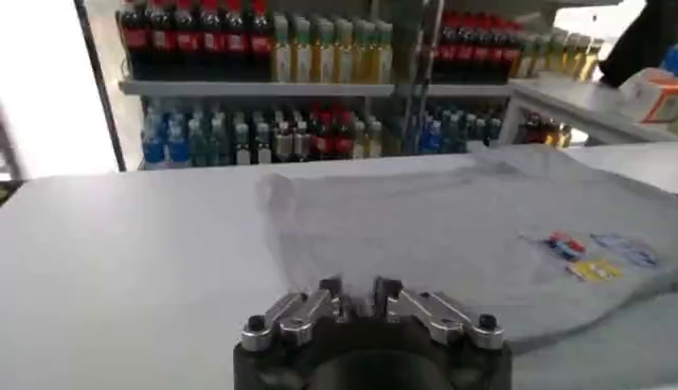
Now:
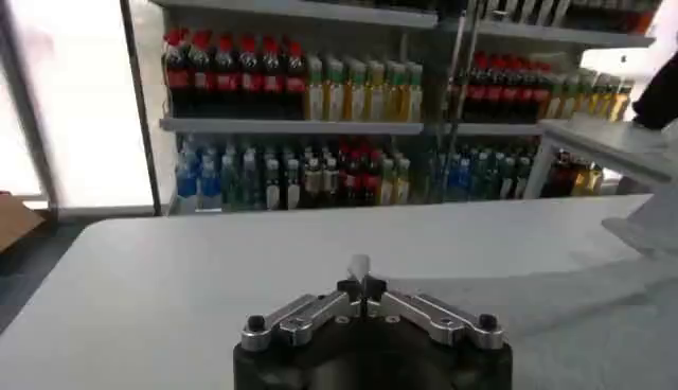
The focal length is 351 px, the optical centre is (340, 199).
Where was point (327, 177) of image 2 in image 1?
[299, 141]
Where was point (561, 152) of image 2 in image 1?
[531, 112]
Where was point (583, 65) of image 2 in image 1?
[556, 24]
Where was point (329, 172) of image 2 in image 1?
[300, 135]
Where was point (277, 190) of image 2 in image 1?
[247, 154]
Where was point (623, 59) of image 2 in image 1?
[594, 18]
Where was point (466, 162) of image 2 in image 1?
[438, 124]
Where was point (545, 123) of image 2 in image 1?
[514, 83]
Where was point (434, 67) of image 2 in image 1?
[405, 26]
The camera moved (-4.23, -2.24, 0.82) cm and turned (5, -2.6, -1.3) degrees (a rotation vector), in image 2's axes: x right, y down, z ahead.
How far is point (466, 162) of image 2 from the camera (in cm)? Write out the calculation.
Match in image 1: (438, 124)
Lens distortion: small
Corrected for the turn = (438, 124) rotated by (-5, 2.6, 1.3) degrees = (455, 157)
Disparity in x = 455 - 466 = -11 px
Pixels from centre = 455 - 340 = 115 px
Depth = (focal length · move right - pixels from centre · move ahead) / disparity = (351 · (-4.23) - 115 · 0.82) / (-11) = (-1484.73 - 94.3) / (-11) = -1579.03 / (-11) = 143.5 cm
